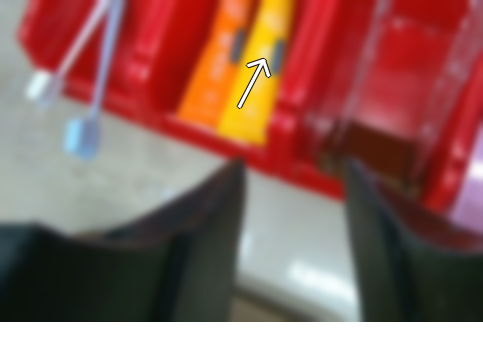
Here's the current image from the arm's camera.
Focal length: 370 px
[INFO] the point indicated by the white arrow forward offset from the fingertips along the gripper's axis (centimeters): 15.0
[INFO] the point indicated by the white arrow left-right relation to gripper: left
